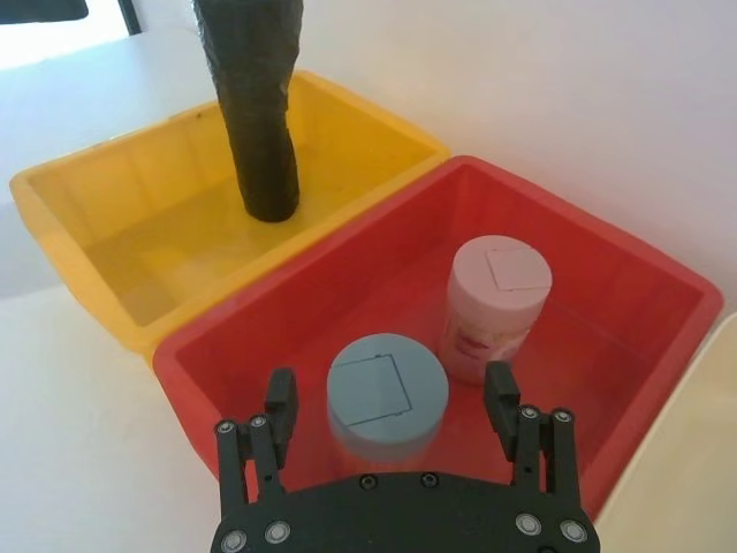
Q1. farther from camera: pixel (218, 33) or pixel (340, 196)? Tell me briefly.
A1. Of the pair pixel (218, 33) and pixel (340, 196), the one farther out is pixel (340, 196).

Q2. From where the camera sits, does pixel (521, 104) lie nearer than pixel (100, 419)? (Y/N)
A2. N.

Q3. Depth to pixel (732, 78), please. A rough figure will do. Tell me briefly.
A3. From the viewpoint of this photo, pixel (732, 78) is 21 centimetres away.

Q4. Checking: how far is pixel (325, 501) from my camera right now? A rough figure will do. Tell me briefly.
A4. From the viewpoint of this photo, pixel (325, 501) is 11 centimetres away.

